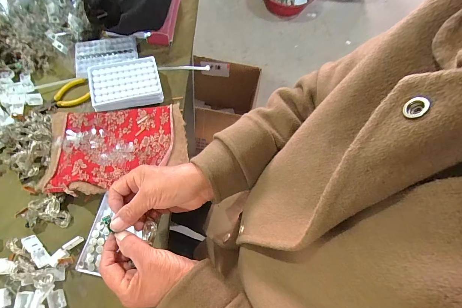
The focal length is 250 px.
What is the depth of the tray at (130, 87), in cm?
47.6
